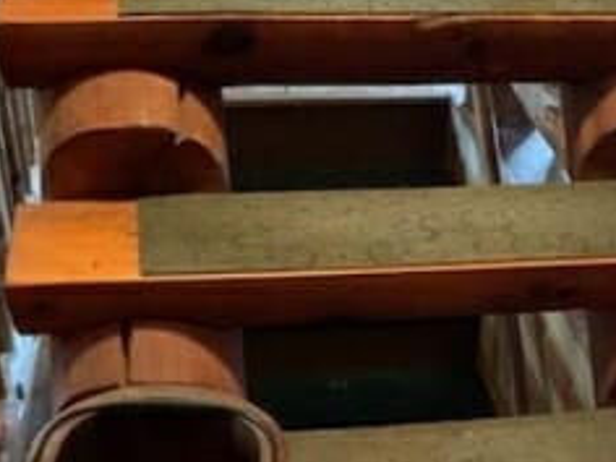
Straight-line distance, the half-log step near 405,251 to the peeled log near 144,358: 0.34 m.
